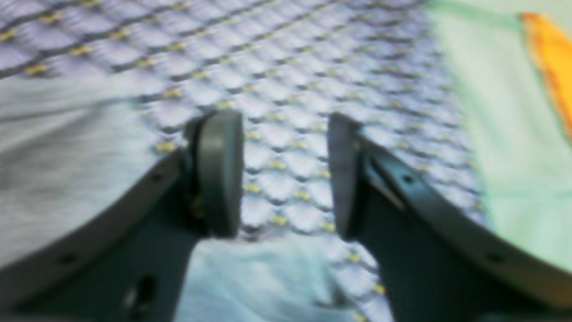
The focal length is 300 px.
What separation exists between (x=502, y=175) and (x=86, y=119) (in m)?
0.379

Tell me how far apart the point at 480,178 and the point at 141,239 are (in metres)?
0.322

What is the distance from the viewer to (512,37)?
450 millimetres

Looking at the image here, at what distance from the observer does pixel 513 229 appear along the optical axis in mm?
300

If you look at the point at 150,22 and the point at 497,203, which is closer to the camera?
the point at 150,22

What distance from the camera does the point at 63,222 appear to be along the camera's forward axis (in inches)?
6.15

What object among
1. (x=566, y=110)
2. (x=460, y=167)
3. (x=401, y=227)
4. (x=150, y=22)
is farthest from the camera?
(x=566, y=110)

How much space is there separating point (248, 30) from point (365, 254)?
0.655 feet

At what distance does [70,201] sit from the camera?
160mm

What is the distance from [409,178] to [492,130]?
0.332 m

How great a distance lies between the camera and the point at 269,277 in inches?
7.56

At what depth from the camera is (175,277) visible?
0.279 ft

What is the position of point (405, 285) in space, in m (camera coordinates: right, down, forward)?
(0.030, 0.031, 0.075)

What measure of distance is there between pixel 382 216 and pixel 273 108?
16.3cm

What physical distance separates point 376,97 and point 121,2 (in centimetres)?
21.8

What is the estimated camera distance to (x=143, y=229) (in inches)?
2.66

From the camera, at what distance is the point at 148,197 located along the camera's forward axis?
7.4 centimetres

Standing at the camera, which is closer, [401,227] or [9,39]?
[401,227]

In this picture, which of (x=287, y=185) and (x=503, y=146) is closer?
(x=287, y=185)

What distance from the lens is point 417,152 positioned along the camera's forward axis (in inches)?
10.82

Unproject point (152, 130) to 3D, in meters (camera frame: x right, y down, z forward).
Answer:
(-0.085, -0.019, 0.188)

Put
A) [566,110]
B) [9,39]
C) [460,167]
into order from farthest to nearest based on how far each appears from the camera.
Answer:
1. [566,110]
2. [460,167]
3. [9,39]

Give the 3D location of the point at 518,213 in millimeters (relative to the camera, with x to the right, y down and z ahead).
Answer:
(241, 54, 312)
